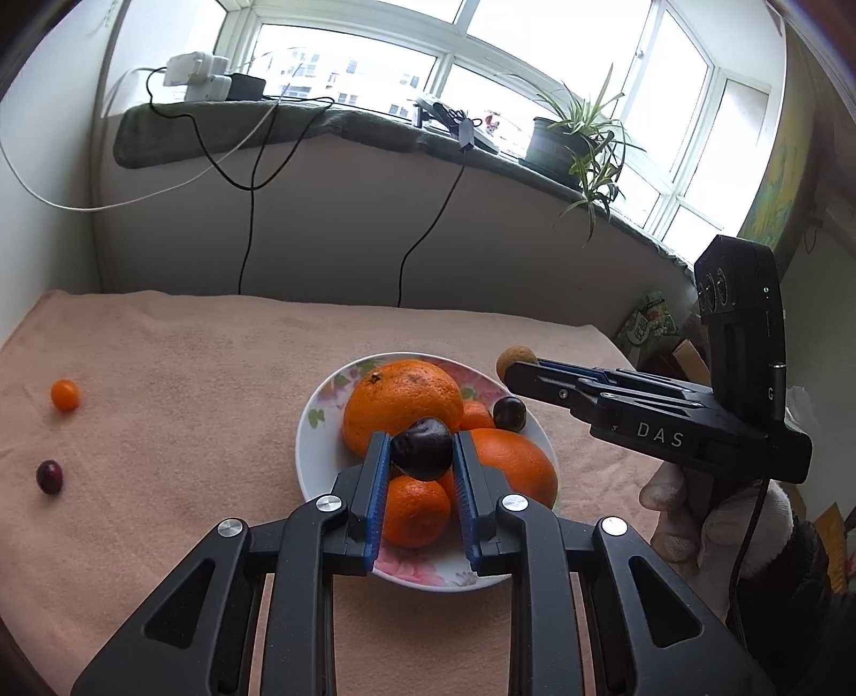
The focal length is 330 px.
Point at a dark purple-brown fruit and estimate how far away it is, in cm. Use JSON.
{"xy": [423, 448], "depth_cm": 11.6}
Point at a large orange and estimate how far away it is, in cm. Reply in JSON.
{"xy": [400, 406], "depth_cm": 17.2}
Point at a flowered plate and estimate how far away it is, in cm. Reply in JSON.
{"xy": [316, 423], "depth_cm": 19.3}
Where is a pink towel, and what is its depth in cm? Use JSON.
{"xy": [186, 375], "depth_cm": 20.8}
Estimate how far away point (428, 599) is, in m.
0.15
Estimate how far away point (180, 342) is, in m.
0.23
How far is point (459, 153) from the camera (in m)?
0.39
